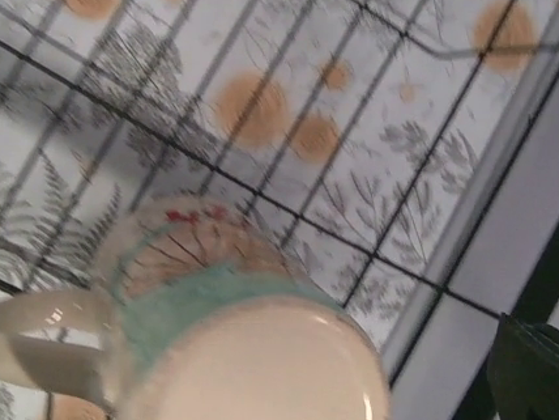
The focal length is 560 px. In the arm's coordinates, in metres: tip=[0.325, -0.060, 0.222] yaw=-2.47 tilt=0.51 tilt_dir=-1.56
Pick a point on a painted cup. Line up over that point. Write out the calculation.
Painted cup: at (231, 372)
Spot straight below the gripper: (147, 235)
Error right in the image ≈ 0.012 m
Error up in the image ≈ -0.025 m
Image right, in the arm's axes = (cos(yaw), sin(yaw)) = (cos(-2.47), sin(-2.47)) = (-0.783, -0.622)
Image up, in the arm's axes = (-sin(yaw), cos(yaw)) = (0.622, -0.783)
Move = error right * image right + error up * image up = 0.012 * (-0.783, -0.622) + (-0.025) * (0.622, -0.783) = (-0.025, 0.012) m
Goal = tip + move = (0.325, -0.060) + (-0.025, 0.012) = (0.300, -0.048) m
Distance to move = sqrt((-0.025)^2 + 0.012^2) = 0.028 m
Lined up already (within 0.02 m)? 0.028 >= 0.02, so no
